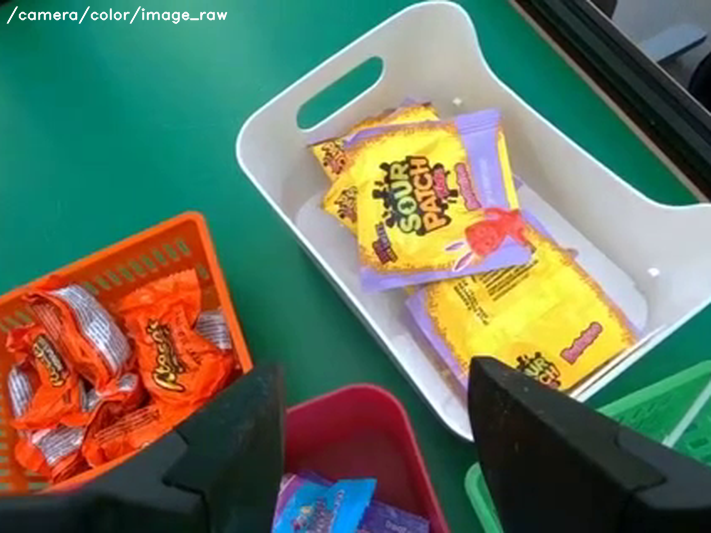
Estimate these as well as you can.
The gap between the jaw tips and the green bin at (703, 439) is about 20.0 cm.
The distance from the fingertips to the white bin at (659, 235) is 19.1 cm.
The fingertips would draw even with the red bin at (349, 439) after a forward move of 13.8 cm.
